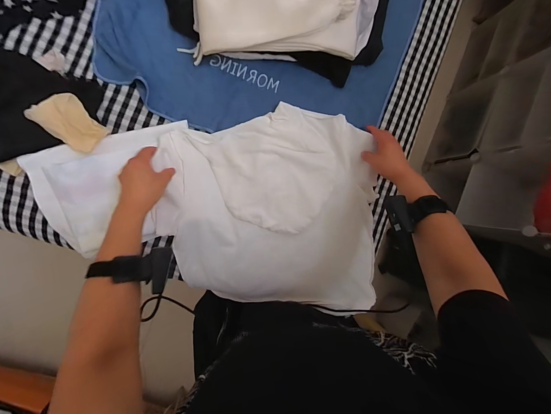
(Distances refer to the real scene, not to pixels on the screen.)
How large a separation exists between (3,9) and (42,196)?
0.365m

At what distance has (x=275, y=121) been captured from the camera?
52.5 cm

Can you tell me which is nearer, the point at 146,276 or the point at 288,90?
the point at 146,276

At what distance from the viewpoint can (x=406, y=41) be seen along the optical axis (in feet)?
1.989

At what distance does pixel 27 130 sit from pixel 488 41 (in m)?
1.949

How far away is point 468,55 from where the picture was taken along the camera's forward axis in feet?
4.670

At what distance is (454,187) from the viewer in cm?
126.1

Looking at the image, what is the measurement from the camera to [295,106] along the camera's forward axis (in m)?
0.542

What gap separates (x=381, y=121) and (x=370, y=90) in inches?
3.02

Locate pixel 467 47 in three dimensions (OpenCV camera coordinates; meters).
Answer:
(1.131, -0.939, 1.448)

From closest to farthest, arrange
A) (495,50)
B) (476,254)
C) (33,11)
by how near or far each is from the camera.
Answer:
(476,254), (33,11), (495,50)

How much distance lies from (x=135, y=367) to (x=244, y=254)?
27.0cm

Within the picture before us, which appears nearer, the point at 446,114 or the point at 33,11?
the point at 33,11

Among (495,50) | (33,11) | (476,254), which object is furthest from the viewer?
(495,50)

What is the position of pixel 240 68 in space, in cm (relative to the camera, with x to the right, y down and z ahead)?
(-7.7, -30.7, 54.5)

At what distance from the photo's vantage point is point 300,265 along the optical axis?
0.554 meters

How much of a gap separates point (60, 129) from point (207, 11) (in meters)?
0.353

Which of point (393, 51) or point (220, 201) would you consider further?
point (393, 51)

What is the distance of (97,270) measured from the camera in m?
0.337

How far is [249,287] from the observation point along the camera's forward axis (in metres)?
0.554

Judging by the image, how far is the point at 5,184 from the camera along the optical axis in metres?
0.489

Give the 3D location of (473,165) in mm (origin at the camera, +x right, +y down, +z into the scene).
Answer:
(910, -192, 1134)

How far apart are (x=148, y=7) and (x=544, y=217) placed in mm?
1224
